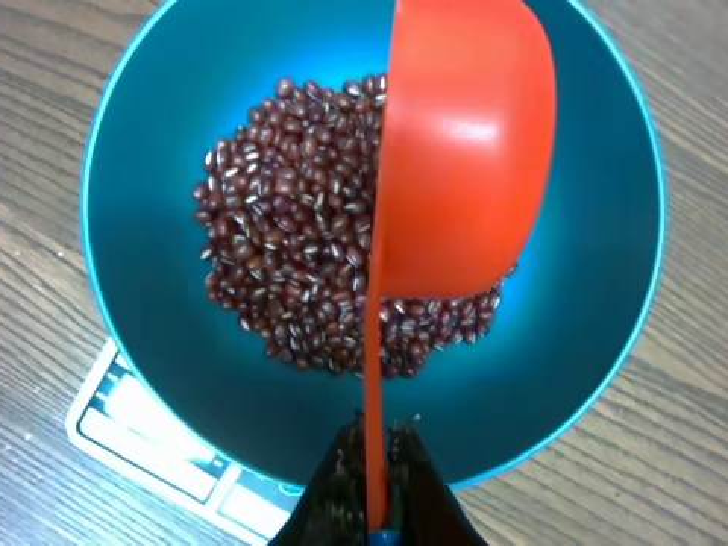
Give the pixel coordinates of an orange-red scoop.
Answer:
(463,152)

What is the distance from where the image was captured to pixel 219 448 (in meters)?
0.14

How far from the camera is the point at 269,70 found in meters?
0.18

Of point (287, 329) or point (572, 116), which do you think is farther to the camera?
point (287, 329)

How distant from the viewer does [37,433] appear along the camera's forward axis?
0.787 feet

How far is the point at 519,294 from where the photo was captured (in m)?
0.19

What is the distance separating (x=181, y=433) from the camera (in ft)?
0.73

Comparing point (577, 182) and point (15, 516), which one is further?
point (15, 516)

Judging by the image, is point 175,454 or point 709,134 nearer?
point 175,454

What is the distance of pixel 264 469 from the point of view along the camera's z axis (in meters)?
0.14

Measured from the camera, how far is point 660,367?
244 millimetres

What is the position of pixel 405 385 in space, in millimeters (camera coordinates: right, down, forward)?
(17, 44, 193)

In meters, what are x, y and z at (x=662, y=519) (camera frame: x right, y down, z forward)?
(0.155, 0.128, 0.245)

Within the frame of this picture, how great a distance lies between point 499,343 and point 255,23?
0.14m

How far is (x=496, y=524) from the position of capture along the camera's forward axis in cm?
24.4

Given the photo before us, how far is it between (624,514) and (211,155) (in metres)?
0.26

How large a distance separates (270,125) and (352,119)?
3.1 centimetres

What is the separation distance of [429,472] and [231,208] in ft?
0.45
